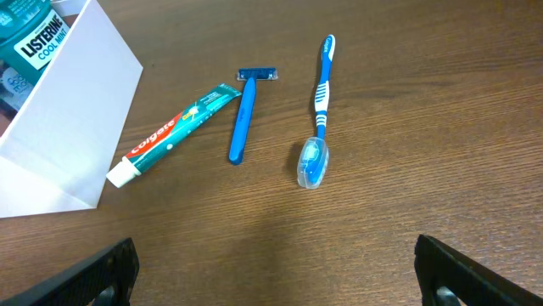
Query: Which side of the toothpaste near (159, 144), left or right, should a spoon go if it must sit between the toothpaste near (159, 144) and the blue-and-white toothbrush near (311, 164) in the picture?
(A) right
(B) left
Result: (A)
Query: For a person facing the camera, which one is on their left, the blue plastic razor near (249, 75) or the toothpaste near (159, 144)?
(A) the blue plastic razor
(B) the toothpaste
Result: (A)
